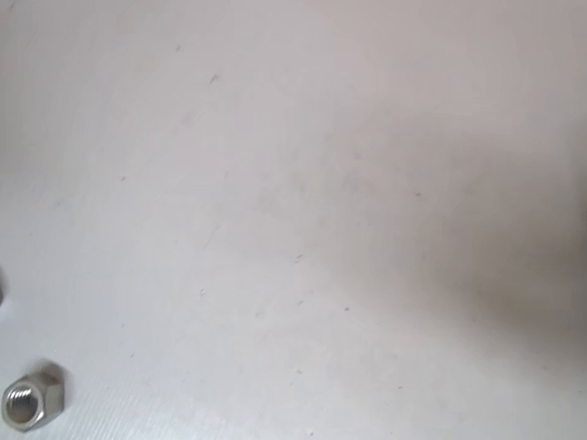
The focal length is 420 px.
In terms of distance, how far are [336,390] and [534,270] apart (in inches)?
4.44

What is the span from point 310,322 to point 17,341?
0.159m

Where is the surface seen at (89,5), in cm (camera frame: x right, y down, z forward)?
(-11.4, -11.5, 27.7)

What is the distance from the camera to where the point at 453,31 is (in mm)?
220

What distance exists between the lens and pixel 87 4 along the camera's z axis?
27.8cm

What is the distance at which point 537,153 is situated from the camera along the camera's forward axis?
0.197 meters

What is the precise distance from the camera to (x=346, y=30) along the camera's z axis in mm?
235

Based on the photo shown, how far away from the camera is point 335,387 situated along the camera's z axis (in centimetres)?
20.1

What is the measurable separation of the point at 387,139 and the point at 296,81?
2.32 inches

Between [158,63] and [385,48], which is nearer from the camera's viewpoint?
[385,48]

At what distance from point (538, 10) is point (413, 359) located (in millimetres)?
185

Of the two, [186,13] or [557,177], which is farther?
[186,13]

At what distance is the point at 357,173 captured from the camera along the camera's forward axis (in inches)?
8.61

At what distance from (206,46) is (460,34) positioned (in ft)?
0.461

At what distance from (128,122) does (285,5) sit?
0.107 metres

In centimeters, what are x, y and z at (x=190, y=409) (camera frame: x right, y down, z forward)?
(-5.0, 9.1, 21.8)

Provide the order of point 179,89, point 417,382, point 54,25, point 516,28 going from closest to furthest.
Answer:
point 417,382 → point 516,28 → point 179,89 → point 54,25

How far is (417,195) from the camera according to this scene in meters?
0.209

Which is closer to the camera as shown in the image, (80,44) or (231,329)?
(231,329)

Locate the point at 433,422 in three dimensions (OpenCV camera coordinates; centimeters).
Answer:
(6.8, 9.2, 18.6)

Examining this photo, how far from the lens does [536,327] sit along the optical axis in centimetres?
18.2

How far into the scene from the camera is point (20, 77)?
27.9 centimetres

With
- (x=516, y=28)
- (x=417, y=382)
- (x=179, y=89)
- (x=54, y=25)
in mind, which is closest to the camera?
(x=417, y=382)
